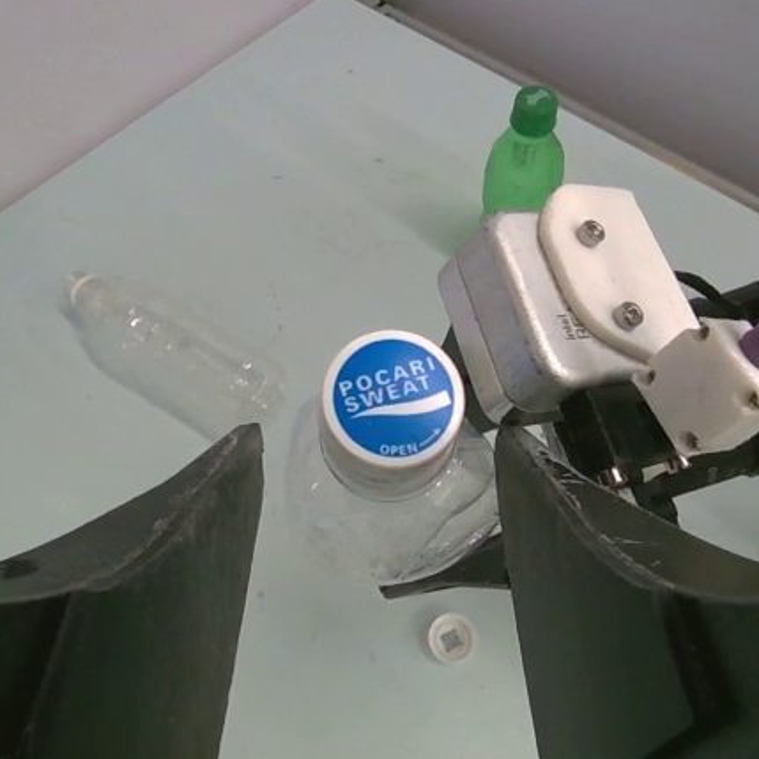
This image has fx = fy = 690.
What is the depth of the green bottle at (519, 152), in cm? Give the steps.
Actual size ≈ 5.3 cm
Opposite edges: (490, 152), (563, 152)
Size in pixels = 563 − 490 = 73 px
Depth = focal length × actual size ÷ size in pixels = 690 × 5.3 ÷ 73 = 50.1 cm
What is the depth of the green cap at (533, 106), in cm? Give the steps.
Actual size ≈ 3.3 cm
Opposite edges: (533, 85), (533, 137)
Size in pixels = 137 − 85 = 52 px
Depth = focal length × actual size ÷ size in pixels = 690 × 3.3 ÷ 52 = 43.8 cm
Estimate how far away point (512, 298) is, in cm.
14.1
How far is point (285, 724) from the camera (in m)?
0.430
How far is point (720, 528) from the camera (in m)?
0.479
